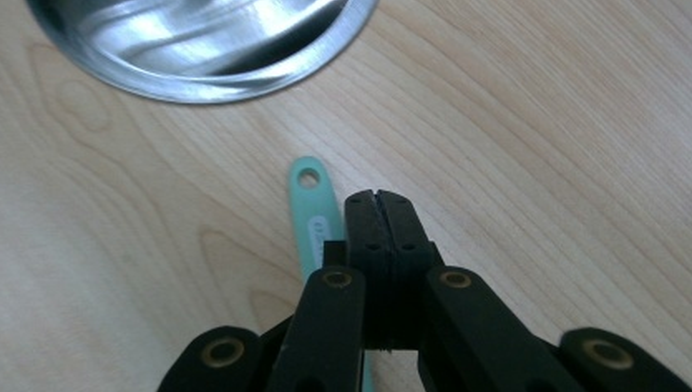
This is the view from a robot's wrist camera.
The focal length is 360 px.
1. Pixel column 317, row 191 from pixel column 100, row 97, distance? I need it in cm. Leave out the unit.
8.8
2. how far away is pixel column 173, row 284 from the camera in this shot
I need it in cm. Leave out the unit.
12.3
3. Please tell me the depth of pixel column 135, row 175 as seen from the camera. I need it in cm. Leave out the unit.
12.9
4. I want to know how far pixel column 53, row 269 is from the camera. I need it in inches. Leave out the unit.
4.7
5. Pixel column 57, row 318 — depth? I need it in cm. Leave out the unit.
11.7
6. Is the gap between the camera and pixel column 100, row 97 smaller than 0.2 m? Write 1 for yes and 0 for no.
1
